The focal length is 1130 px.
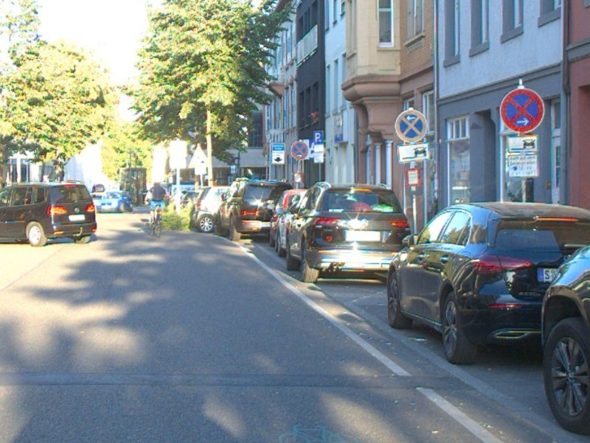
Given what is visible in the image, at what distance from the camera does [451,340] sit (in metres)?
11.0

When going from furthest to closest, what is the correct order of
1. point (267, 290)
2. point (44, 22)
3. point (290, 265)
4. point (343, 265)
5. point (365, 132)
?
point (44, 22) > point (365, 132) > point (290, 265) > point (343, 265) > point (267, 290)

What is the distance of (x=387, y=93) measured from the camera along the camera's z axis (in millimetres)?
33721

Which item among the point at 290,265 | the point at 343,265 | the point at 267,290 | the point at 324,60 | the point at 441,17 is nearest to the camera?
the point at 267,290

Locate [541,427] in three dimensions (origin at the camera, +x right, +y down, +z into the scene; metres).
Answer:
(1.64, 1.32, 7.85)

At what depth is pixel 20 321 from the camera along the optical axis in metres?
13.0

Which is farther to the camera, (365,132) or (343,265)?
(365,132)

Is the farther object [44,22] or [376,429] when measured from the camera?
[44,22]

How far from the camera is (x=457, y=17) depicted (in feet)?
92.6

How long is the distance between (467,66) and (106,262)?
9.58 meters

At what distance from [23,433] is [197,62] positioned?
122 feet

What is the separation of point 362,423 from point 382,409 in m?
0.52

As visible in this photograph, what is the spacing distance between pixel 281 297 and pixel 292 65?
46025mm

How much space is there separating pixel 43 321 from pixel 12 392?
4540 millimetres

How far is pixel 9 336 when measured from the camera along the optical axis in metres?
11.5

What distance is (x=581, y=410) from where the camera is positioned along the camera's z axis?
782 centimetres

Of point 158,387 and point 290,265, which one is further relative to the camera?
point 290,265

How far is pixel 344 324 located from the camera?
13.3 meters

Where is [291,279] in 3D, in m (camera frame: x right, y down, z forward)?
(-0.07, 0.95, 19.75)

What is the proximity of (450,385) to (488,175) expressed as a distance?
55.7 feet

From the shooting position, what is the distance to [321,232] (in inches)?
742

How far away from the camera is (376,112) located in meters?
34.1

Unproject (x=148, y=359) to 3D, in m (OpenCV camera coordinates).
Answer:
(-1.33, 1.19, 10.22)
